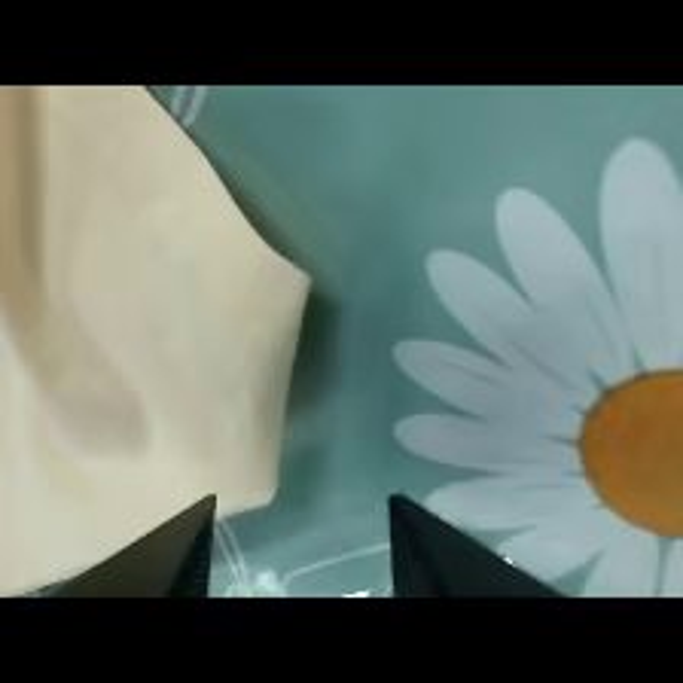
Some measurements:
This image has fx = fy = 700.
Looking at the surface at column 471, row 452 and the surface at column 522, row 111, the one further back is the surface at column 471, row 452.
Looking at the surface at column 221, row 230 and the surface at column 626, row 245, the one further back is the surface at column 221, row 230.
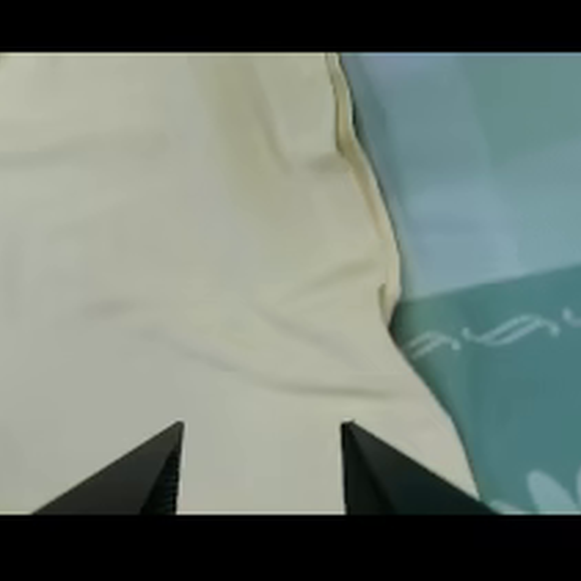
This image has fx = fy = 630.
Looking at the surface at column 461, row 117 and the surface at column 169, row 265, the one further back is the surface at column 169, row 265.
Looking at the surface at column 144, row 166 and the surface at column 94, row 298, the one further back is the surface at column 94, row 298.
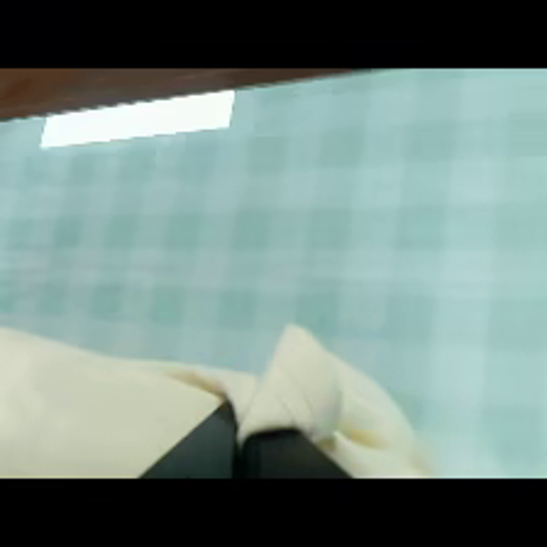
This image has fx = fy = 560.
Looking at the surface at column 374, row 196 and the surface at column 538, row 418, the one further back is the surface at column 374, row 196.
